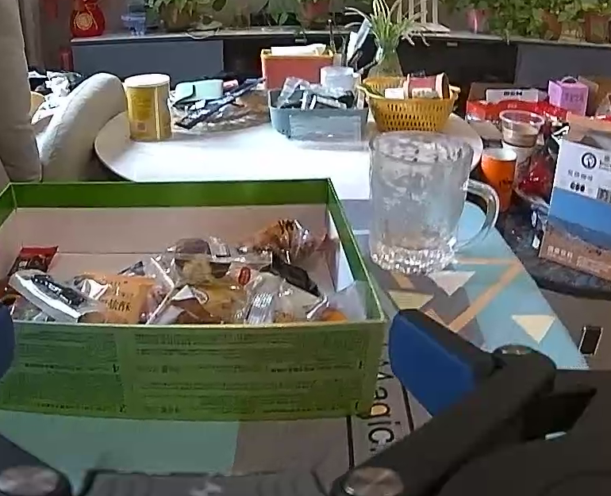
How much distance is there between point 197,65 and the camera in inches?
95.04

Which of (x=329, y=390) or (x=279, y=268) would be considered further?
(x=279, y=268)

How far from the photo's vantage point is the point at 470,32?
2.556 meters

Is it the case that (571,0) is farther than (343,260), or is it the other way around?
(571,0)

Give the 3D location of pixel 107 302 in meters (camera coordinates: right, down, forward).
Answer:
(-0.129, 0.038, 0.373)

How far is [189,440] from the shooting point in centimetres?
31.5

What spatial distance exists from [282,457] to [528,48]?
2631 mm

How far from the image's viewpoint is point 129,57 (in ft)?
7.770

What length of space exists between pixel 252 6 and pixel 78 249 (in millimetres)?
2309

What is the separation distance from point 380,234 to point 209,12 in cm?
225.0

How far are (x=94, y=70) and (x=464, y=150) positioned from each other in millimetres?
2287

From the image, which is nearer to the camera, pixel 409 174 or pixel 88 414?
pixel 88 414

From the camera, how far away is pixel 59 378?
0.999 feet

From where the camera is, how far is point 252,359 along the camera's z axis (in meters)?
0.307

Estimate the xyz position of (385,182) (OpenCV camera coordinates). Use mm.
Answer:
(63, -50, 459)

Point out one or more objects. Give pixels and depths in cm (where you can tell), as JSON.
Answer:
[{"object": "glass mug", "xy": [421, 198]}, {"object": "snacks", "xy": [171, 283], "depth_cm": 39.4}]

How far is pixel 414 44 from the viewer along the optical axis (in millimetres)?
2480

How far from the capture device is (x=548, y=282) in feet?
2.748
